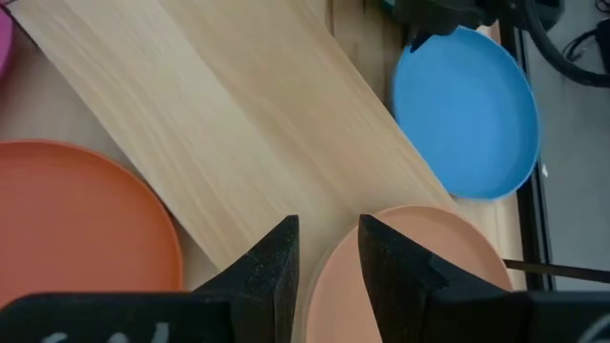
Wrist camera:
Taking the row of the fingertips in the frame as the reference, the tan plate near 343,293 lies below it.
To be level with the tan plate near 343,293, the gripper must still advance 0.10 metres.
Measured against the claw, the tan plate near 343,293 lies right.
